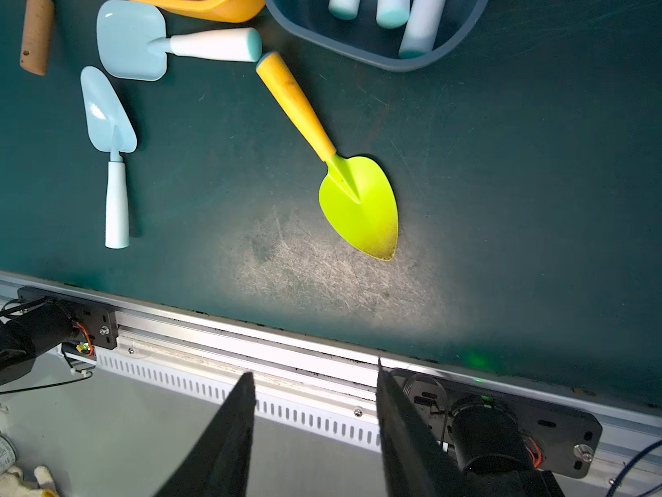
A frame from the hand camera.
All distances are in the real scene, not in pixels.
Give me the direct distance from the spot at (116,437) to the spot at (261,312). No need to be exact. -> approximately 16 in
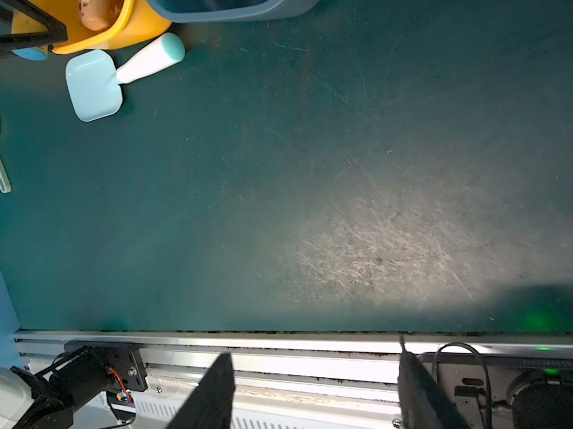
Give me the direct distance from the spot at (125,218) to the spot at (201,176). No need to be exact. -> approximately 6 in
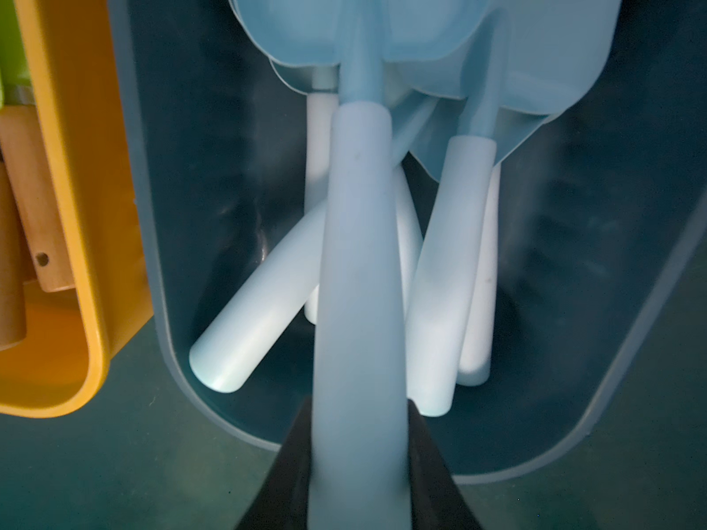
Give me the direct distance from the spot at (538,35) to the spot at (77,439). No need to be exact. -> approximately 15 in
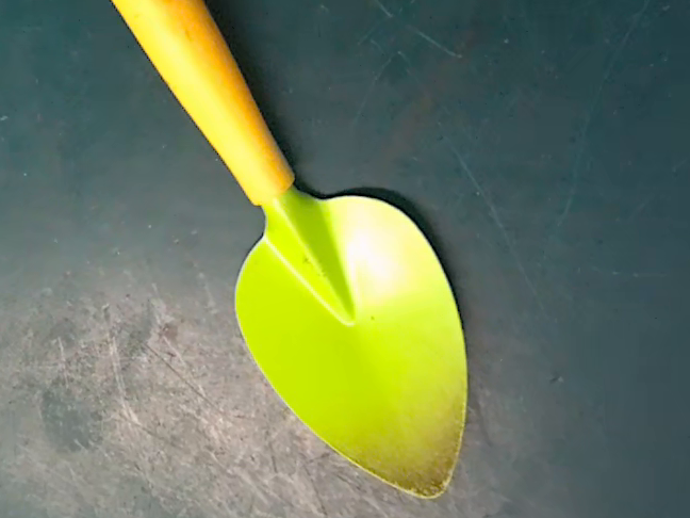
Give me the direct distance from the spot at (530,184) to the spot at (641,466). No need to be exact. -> approximately 4 in
